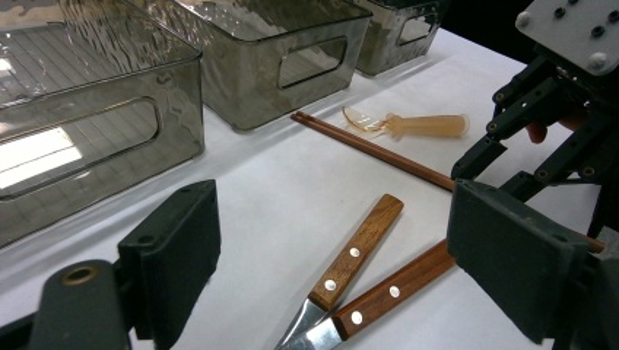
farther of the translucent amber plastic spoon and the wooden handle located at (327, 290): the translucent amber plastic spoon
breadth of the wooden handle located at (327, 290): 13 millimetres
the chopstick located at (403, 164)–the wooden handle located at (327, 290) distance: 135 millimetres
